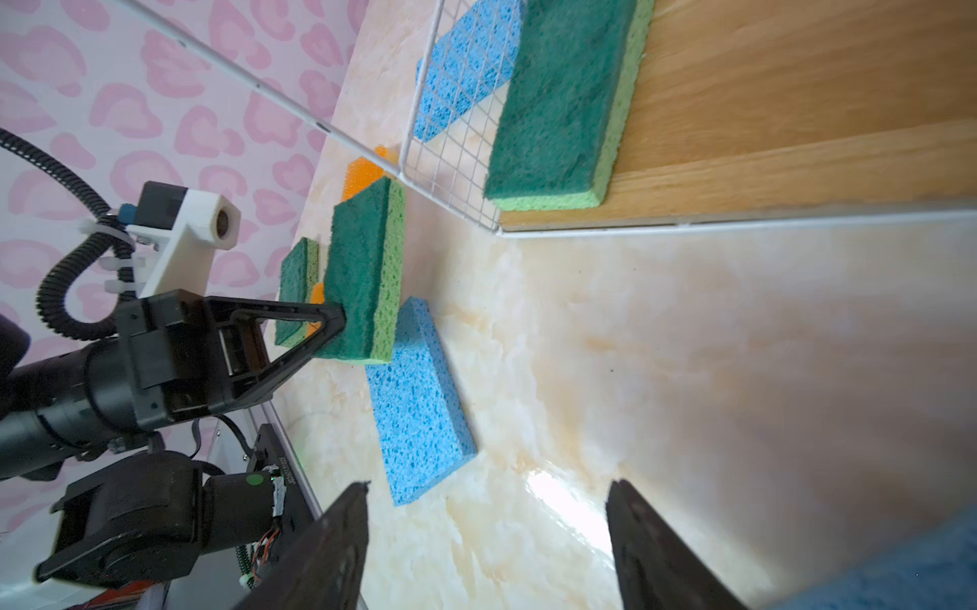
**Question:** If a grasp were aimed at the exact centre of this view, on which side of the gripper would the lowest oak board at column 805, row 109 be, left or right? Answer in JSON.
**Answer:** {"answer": "right"}

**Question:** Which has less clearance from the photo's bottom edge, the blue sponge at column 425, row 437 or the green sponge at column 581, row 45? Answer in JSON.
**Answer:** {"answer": "the blue sponge"}

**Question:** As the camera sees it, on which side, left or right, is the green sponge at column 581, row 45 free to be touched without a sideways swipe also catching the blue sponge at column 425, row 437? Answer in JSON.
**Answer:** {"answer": "right"}

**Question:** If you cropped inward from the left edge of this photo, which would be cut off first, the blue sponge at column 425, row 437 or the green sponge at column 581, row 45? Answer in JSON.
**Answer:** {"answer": "the blue sponge"}

